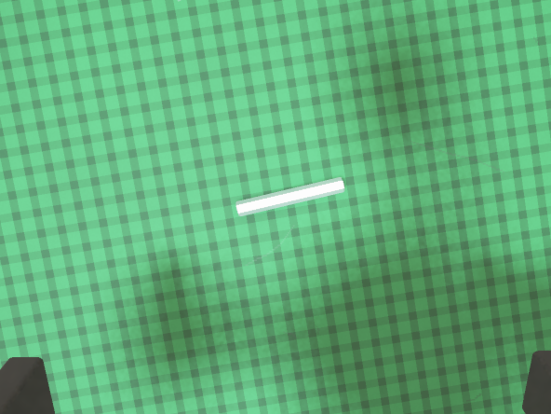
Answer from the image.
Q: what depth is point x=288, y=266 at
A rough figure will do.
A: 19 cm
